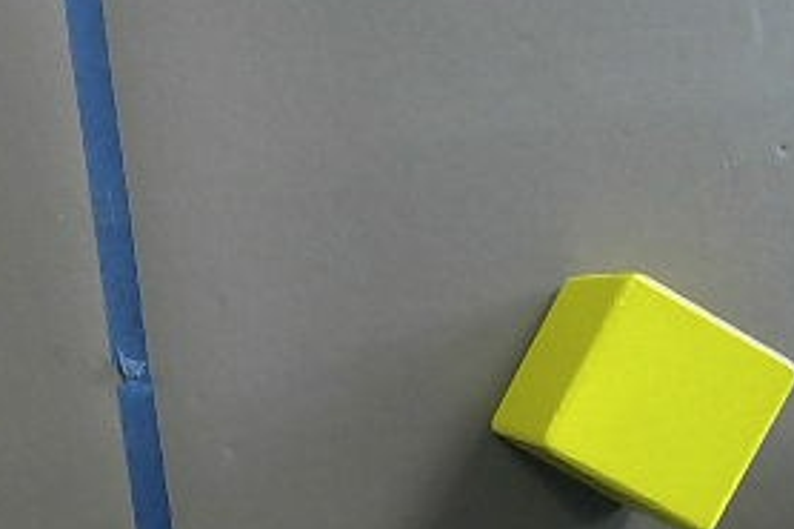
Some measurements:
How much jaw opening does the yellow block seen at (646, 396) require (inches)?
around 2.4 in

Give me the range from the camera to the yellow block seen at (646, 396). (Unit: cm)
around 32.2 cm

